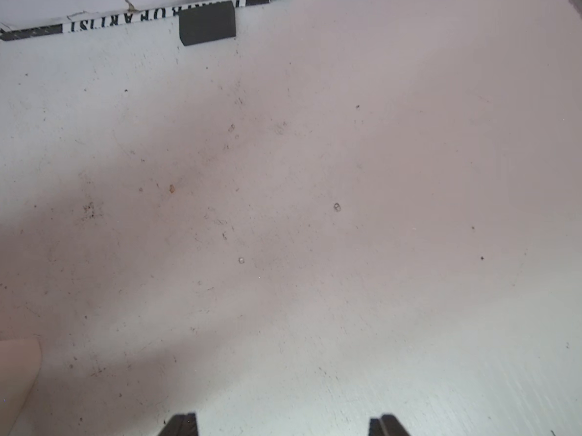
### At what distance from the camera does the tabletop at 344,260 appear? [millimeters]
228 mm

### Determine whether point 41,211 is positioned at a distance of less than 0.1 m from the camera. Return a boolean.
false

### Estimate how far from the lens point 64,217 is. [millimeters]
263 mm

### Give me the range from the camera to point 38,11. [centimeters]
28.9 cm

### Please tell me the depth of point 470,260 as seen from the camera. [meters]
0.218 m

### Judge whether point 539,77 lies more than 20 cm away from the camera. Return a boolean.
true

